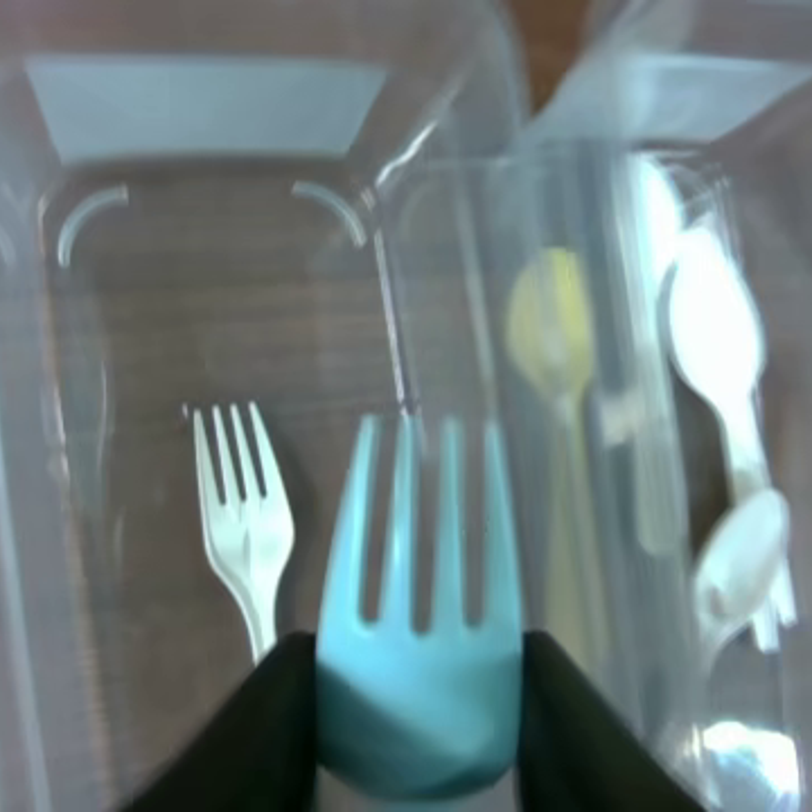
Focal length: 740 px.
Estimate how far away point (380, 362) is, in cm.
26.1
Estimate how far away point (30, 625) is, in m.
0.222
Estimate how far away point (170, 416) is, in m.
0.238
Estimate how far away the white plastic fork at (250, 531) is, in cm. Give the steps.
Actual size ≈ 2.8 cm
Opposite edges: (206, 537), (291, 526)
Size in the image = sqrt((291 - 206)^2 + (537 - 526)^2) = 86 px
Depth = focal length * actual size / size in the image = 740 * 2.8 / 86 = 24.1 cm
